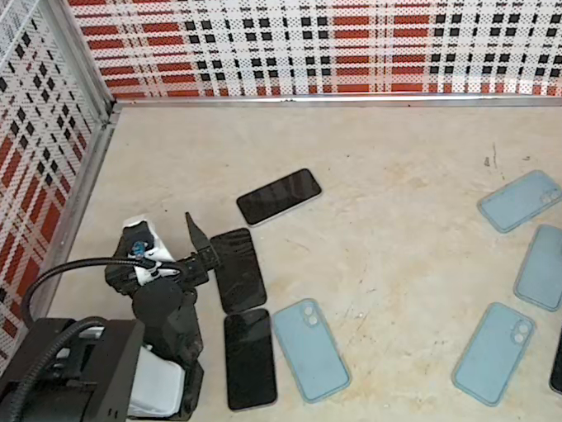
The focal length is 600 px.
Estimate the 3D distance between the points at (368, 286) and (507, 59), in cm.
55.9
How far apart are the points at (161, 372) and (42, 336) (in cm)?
16.5
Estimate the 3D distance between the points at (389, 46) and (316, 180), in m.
0.312
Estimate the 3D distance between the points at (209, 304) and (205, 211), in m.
0.195
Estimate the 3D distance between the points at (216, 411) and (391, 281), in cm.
32.4
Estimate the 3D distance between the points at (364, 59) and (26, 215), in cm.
67.6
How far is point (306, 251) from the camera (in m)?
1.013
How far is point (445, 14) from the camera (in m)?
1.138
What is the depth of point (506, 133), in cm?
120.2
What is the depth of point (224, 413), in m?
0.850
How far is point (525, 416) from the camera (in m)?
0.845
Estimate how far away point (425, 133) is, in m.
1.203
